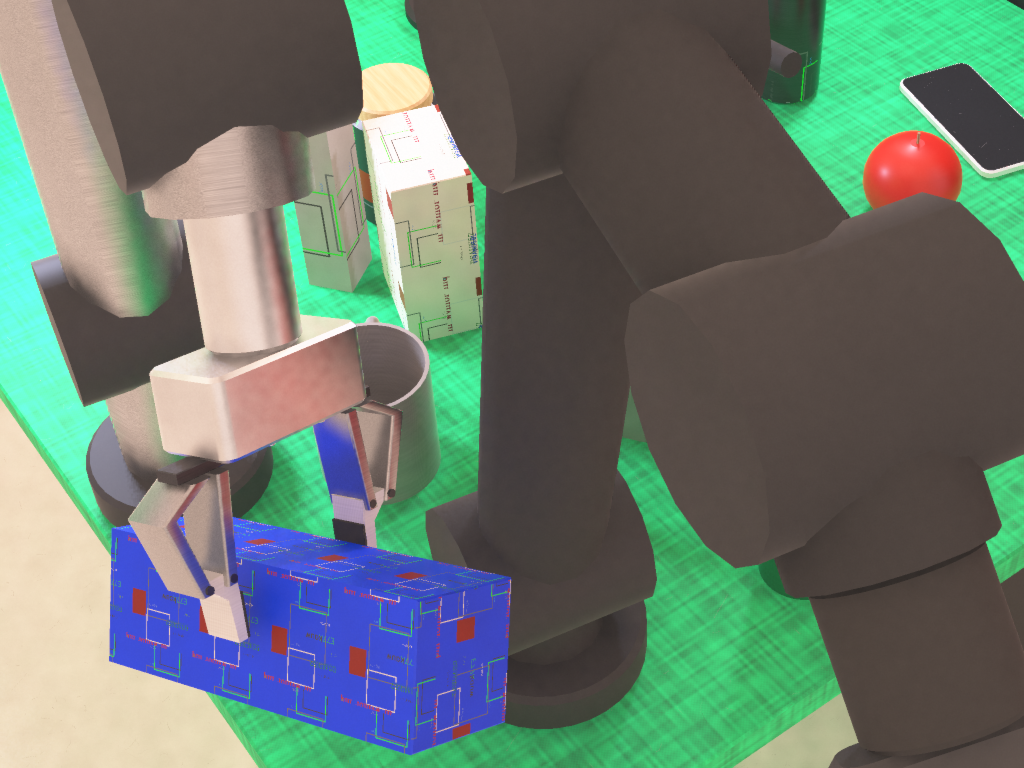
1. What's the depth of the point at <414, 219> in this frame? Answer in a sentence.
The point at <414, 219> sits about 1.27 metres away.
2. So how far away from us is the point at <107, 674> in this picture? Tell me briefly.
2.31 metres, roughly.
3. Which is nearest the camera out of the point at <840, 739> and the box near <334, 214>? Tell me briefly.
The box near <334, 214>.
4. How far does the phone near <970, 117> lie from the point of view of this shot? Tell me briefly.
Estimated at 1.52 metres.
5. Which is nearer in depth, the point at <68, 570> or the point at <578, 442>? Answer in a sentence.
The nearer one is the point at <578, 442>.
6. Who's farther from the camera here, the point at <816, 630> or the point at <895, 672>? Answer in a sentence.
The more distant is the point at <816, 630>.
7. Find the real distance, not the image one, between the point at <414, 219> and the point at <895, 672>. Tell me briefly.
Close to 0.75 metres.
